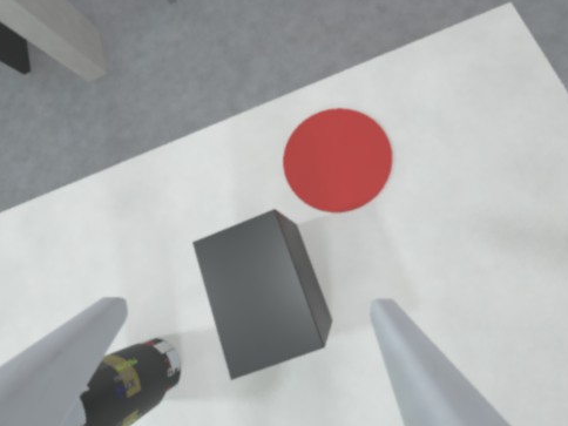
**Between the coaster @ <337, 160> and the point at <250, 301>, which is at greater depth?
1) the coaster @ <337, 160>
2) the point at <250, 301>**
1

**Along the viewing direction, how far away is the box @ <263, 293>?
1) 29.5 cm
2) 45.7 cm
3) 12.3 cm
4) 19.1 cm**
4

**Along the viewing direction, how far away is the can @ <112, 404>?
1) 58.6 cm
2) 34.3 cm
3) 20.1 cm
4) 11.8 cm**
3

**What's nearer the camera in this picture, the point at <222, 329> or the point at <386, 164>?
1) the point at <386, 164>
2) the point at <222, 329>**
2

**What's the camera depth reading for the point at <136, 164>?
1) 32.6 cm
2) 65.8 cm**
1

**Between the can @ <112, 404> and the point at <291, 317>, how far is it?
1) 12.7 cm
2) 32.2 cm
3) 20.2 cm**
1

**Quick one: depth of the point at <291, 317>?
1) 109.1 cm
2) 33.4 cm
3) 60.4 cm
4) 18.5 cm**
4

